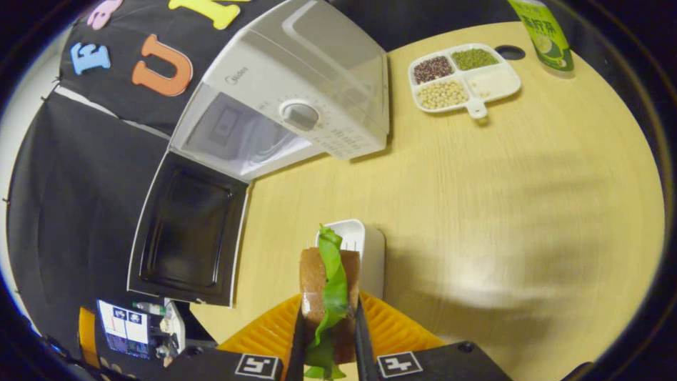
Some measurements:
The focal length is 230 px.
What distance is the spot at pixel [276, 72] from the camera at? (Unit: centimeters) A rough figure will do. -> 20 centimeters
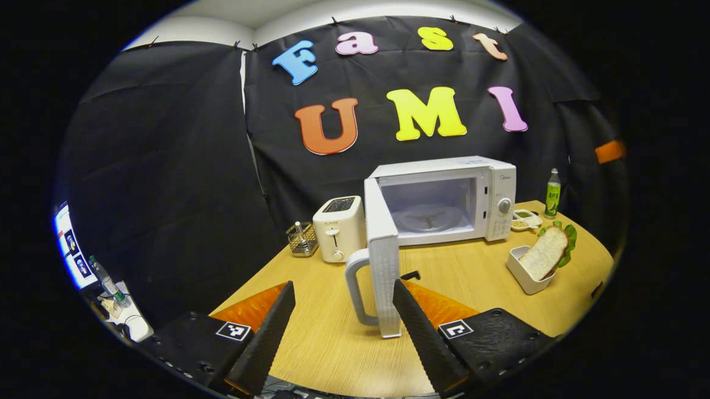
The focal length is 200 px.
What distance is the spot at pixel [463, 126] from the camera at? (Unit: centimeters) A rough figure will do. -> 72 centimeters
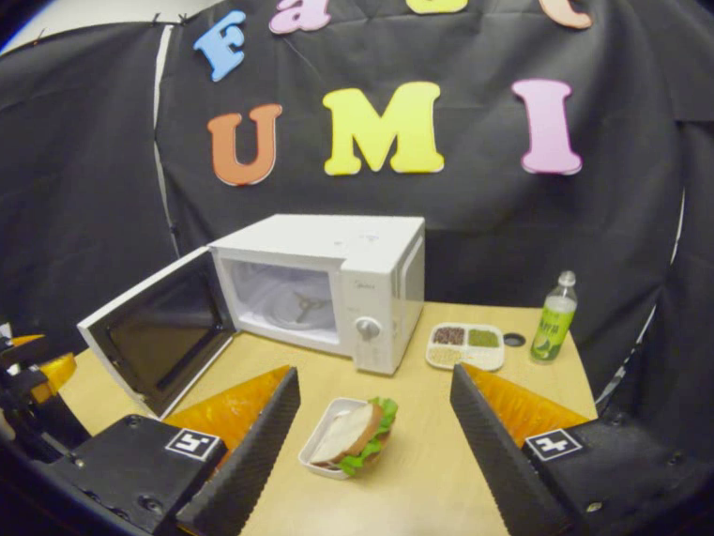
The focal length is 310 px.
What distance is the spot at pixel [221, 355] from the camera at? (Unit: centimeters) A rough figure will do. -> 62 centimeters
